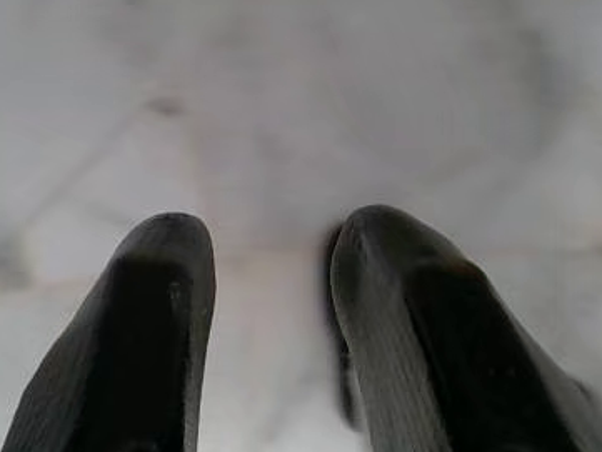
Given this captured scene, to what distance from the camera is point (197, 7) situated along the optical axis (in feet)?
2.556

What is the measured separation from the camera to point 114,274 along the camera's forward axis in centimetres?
7.4

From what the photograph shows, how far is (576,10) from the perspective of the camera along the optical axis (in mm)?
810

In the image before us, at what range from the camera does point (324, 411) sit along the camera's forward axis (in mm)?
685

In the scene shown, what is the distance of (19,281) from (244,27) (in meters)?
0.385

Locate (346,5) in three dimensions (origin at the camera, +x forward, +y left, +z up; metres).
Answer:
(0.789, -0.052, 0.259)

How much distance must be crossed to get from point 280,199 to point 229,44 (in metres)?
0.203

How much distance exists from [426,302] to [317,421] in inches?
25.25

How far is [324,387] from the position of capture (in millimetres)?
685

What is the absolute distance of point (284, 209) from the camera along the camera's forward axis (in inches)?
27.56

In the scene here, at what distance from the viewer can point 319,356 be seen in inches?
26.98

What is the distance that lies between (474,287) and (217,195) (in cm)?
63.9

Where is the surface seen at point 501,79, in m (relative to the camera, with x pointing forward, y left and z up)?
(0.779, -0.223, 0.166)

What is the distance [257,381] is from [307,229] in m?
0.161

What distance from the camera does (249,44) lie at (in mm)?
768

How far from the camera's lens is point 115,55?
0.768 m

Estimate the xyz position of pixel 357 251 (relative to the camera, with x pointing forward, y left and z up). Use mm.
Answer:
(92, -7, -3)
